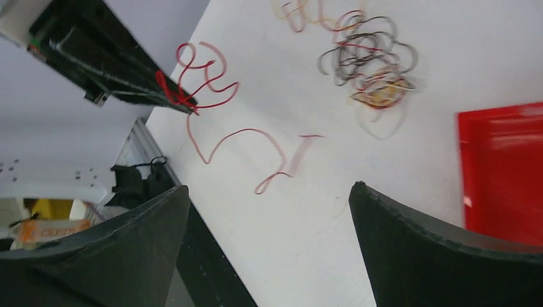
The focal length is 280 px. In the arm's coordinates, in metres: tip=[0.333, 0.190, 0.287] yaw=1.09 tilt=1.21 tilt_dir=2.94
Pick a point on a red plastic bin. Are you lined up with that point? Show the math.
Red plastic bin: at (500, 132)
Going straight down, the gripper lands at: (395, 208)
Error right in the image ≈ 0.119 m
Error up in the image ≈ 0.077 m
Image right, in the arm's axes = (cos(yaw), sin(yaw)) = (cos(1.09), sin(1.09)) = (0.462, 0.887)
Image up, in the arm's axes = (-sin(yaw), cos(yaw)) = (-0.887, 0.462)
Move = error right · image right + error up · image up = 0.119 · (0.462, 0.887) + 0.077 · (-0.887, 0.462) = (-0.013, 0.141) m
Goal = tip + move = (0.333, 0.190) + (-0.013, 0.141) = (0.320, 0.331) m
Distance to move = √((-0.013)² + 0.141²) = 0.142 m
Lined up (within 0.02 m)? 0.142 ≥ 0.02, so no
